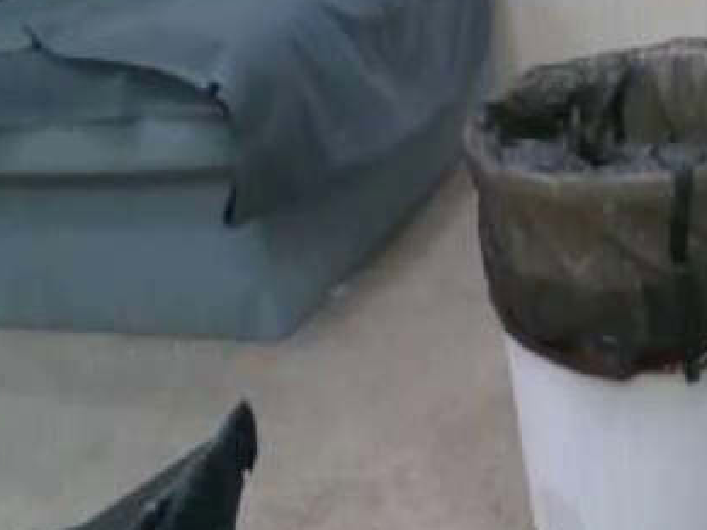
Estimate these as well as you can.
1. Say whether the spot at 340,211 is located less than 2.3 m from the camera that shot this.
yes
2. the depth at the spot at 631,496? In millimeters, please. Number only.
573
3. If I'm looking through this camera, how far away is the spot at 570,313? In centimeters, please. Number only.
52.8
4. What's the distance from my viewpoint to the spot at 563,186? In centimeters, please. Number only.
49.4
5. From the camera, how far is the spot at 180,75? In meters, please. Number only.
1.001
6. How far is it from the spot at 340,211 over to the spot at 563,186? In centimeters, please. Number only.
74.4
